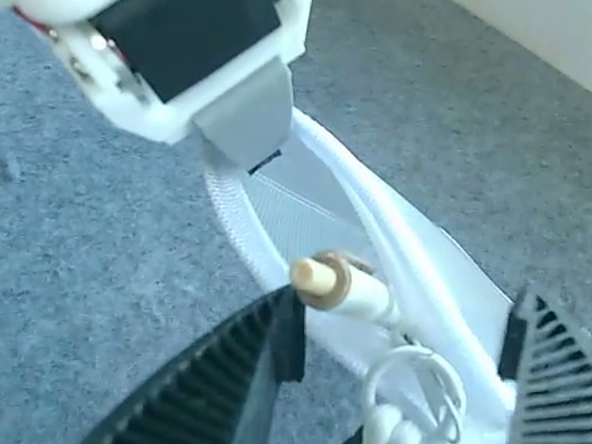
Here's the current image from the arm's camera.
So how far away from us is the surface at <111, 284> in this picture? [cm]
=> 33.9
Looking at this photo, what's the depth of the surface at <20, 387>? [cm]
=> 29.6
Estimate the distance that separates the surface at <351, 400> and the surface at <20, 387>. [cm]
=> 15.4
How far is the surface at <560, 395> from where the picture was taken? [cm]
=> 9.0
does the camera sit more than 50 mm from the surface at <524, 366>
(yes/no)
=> yes
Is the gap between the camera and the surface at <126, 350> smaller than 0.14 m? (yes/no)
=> no
